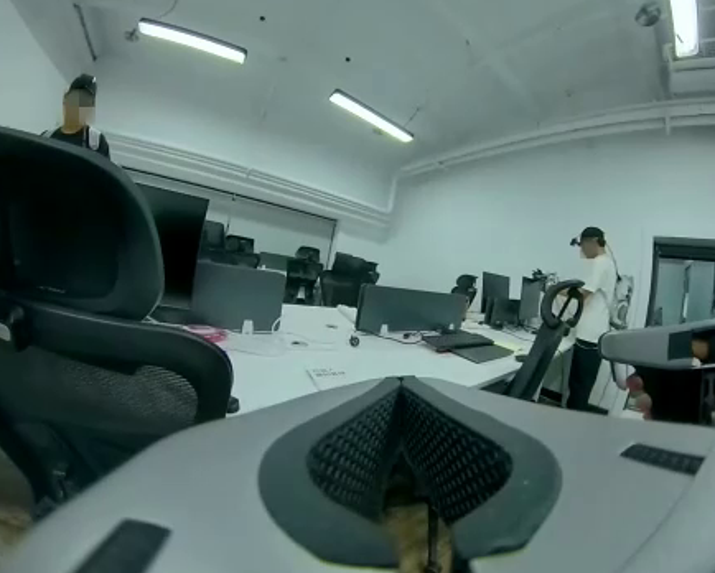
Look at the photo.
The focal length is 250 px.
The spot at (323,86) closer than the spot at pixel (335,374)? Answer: no
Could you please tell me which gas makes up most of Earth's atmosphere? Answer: Nitrogen
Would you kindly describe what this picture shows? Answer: The picture shows a wide-angle view of a white-walled office with desks, monitors, black chairs and people wearing dark caps, with a grey and black device in the foreground.
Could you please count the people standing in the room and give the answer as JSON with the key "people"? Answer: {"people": 2}
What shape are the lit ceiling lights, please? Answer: The lit ceiling lights are long, narrow rectangles.
